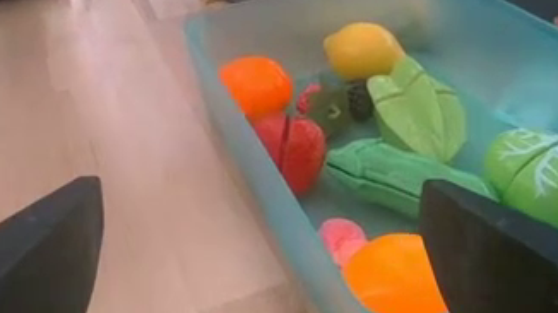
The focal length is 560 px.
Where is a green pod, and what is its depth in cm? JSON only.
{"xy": [382, 171], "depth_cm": 28.8}
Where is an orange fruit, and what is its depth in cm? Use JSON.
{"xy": [391, 281], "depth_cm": 21.3}
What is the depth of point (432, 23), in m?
0.410
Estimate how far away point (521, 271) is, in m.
0.077
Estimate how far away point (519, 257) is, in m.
0.077
